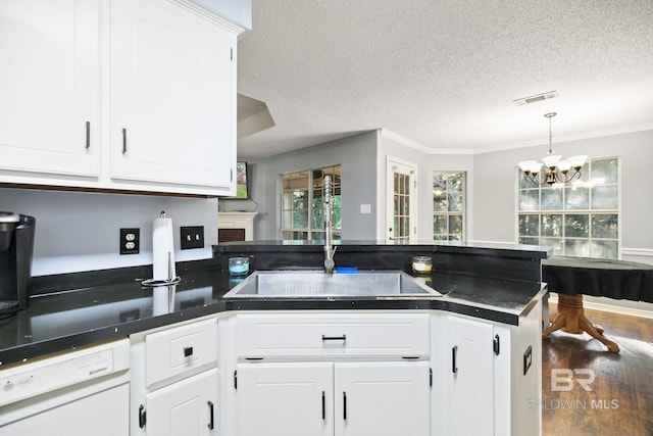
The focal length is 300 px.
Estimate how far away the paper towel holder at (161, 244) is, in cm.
136.1
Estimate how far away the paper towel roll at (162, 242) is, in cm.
135.3
